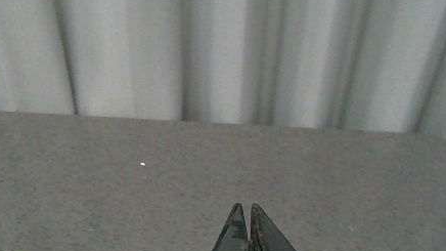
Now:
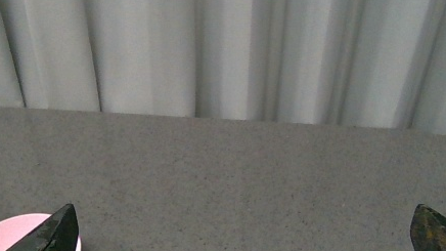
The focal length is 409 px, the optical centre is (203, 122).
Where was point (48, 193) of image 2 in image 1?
[10, 217]
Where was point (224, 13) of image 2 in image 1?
[214, 4]
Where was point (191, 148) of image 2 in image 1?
[177, 158]
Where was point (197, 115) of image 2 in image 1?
[185, 118]
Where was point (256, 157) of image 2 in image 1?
[250, 169]
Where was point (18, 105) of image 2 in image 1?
out of view
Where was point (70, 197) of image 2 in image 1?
[35, 222]
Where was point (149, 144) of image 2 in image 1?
[130, 155]
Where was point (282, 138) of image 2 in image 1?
[280, 146]
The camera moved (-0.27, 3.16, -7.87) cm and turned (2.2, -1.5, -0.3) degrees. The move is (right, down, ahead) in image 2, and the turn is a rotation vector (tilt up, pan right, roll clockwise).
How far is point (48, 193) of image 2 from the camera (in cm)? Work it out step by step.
Match in image 1: (10, 217)
Lens distortion: small
Without the rotation = (10, 217) rotated by (-2.2, 1.5, 0.3) degrees = (21, 231)
Disparity in y = 231 - 193 = 38 px
Pixels from centre = 231 - 122 = 109 px
Depth = (focal length · move down - pixels from centre · move ahead) / disparity = (409 · 3.16 - 109 · (-7.87)) / 38 = (1292.44 - (-857.83)) / 38 = 2150.27 / 38 = 56.6 cm
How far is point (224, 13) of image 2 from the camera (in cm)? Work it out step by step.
Match in image 1: (214, 4)
Lens distortion: small
Without the rotation = (214, 4) rotated by (-2.2, 1.5, 0.3) degrees = (225, 21)
Disparity in y = 21 - 13 = 8 px, too small to triangulate
Depth by eye ≈ 65.0 cm
